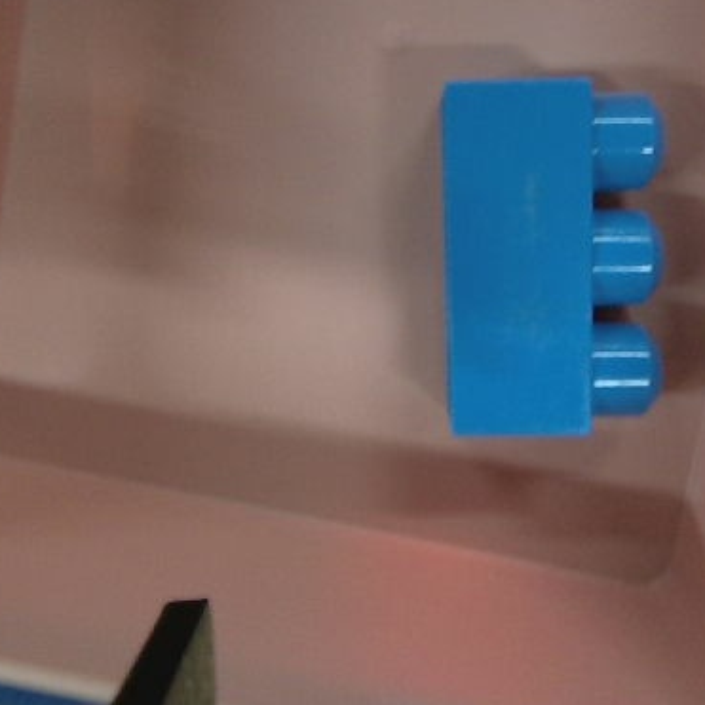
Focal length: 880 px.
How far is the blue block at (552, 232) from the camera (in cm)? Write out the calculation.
Actual span ≈ 9.6 cm
Opposite edges: (552, 80), (552, 434)
Span in the image = 434 − 80 = 354 px
Depth = focal length × actual span ÷ span in the image = 880 × 9.6 ÷ 354 = 23.9 cm
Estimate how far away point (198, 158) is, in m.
0.28
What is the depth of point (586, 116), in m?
0.23
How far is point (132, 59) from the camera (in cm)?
28.2
